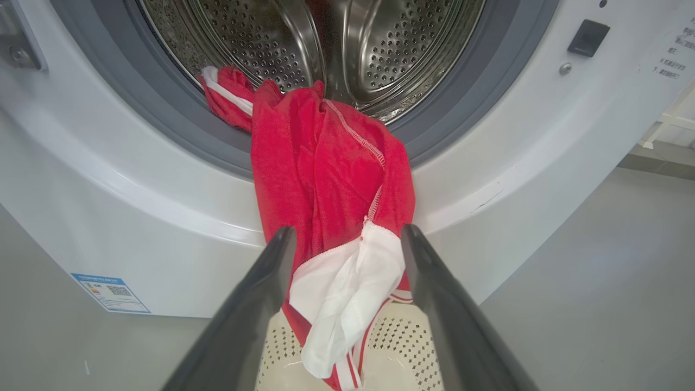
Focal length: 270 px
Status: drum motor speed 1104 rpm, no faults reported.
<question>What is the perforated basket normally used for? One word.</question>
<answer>Storage</answer>
<question>What's the camera's distance to the point at (159, 103), in mm? Just the number.</question>
<answer>203</answer>
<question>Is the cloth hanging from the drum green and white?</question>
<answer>No, the cloth is red and white.</answer>
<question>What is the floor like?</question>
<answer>Plain, smooth and grey</answer>
<question>How far is the point @ (326, 163) from where the picture was taken, in mm? Just the number.</question>
<answer>239</answer>
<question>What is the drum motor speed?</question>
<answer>The drum motor speed is 1104 rpm.</answer>
